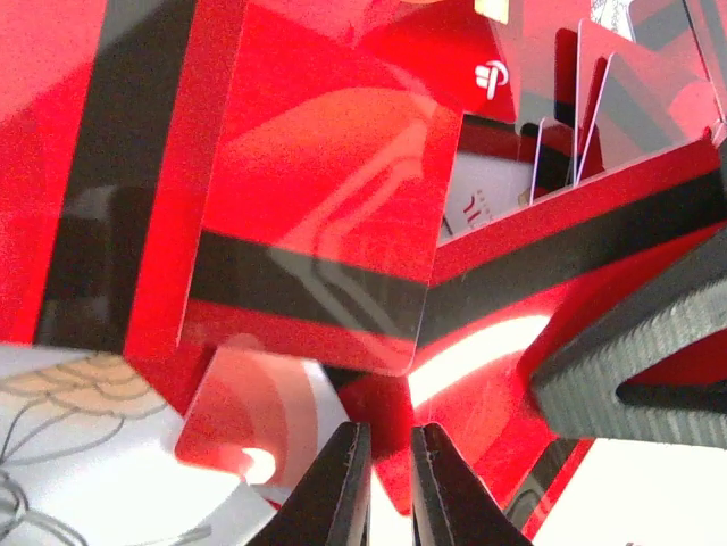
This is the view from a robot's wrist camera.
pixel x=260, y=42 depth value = 7.5 cm
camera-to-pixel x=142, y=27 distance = 7.1 cm
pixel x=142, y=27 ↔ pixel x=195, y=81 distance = 1.0 cm
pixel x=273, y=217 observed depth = 7.9 cm
